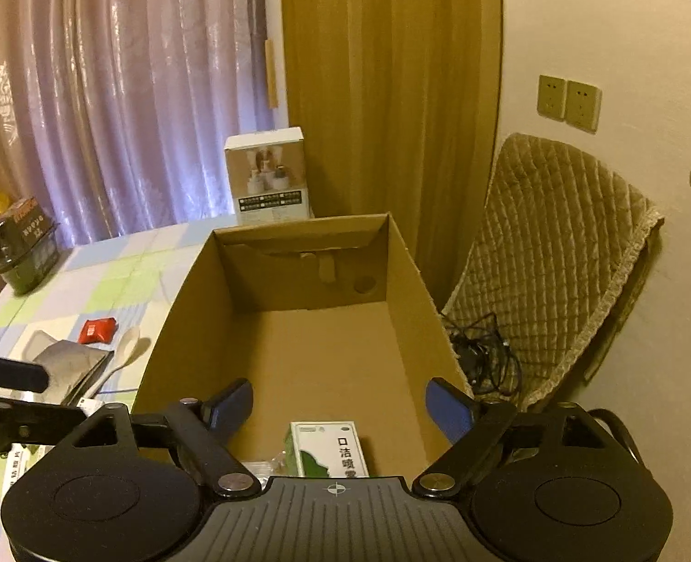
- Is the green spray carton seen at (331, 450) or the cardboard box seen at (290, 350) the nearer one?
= green spray carton
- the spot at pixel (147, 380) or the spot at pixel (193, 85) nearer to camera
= spot at pixel (147, 380)
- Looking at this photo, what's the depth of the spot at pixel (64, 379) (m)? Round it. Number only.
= 0.31
